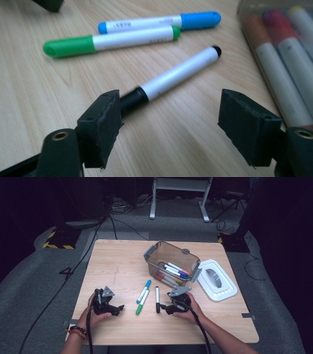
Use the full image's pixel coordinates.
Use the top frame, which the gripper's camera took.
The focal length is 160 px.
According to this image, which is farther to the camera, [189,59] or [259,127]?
[189,59]

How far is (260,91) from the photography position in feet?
0.49

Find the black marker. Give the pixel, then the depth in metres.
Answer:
(173, 77), 0.137 metres

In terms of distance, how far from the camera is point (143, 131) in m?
0.13

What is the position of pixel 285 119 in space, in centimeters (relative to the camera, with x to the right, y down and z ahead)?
(10.4, 2.5, 12.7)

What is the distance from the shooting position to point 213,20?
177 millimetres

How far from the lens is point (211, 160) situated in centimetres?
11.8

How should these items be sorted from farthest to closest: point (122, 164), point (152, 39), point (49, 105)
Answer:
point (152, 39) → point (49, 105) → point (122, 164)

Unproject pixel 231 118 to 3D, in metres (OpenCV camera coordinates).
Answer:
(0.041, 0.016, 0.086)

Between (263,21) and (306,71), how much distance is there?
0.07 m

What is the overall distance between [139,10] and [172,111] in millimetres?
140

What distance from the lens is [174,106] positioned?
0.14 m

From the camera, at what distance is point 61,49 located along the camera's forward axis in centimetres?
14.9

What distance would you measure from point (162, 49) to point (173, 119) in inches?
3.08

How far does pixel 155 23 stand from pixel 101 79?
0.265 feet

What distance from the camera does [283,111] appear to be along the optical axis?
13.0 centimetres

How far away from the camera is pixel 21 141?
120mm

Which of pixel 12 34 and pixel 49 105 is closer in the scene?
pixel 49 105
